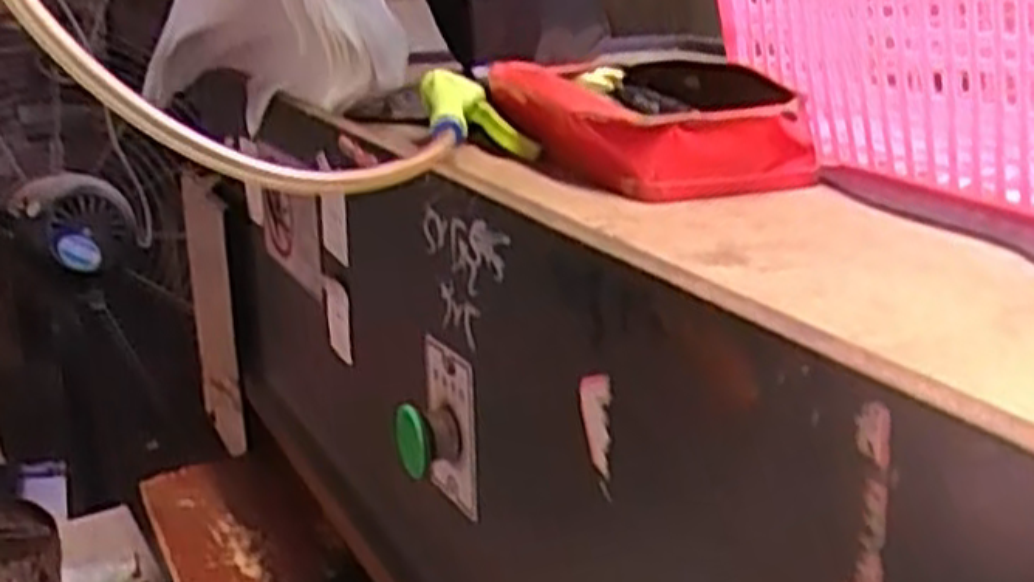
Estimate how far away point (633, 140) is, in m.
0.686
